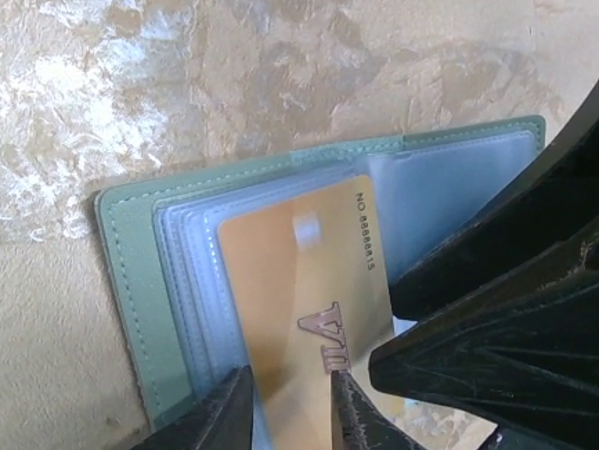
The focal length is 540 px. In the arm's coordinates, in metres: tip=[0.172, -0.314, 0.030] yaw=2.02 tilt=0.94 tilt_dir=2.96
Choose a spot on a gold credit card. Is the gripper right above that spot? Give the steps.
Gold credit card: at (305, 255)
Where the gripper would land: (267, 374)
Offset right in the picture ≈ 0.011 m
Offset up in the picture ≈ 0.035 m
Picture right, in the arm's axes = (cos(yaw), sin(yaw)) = (cos(2.02), sin(2.02)) = (-0.434, 0.901)
Picture up, in the arm's axes = (-sin(yaw), cos(yaw)) = (-0.901, -0.434)
Move = offset right × picture right + offset up × picture up = 0.011 × (-0.434, 0.901) + 0.035 × (-0.901, -0.434) = (-0.036, -0.005) m
New position = tip + move = (0.172, -0.314) + (-0.036, -0.005) = (0.136, -0.319) m
Distance to move = √((-0.036)² + (-0.005)²) = 0.036 m
Lined up (within 0.02 m)? 0.036 ≥ 0.02, so no
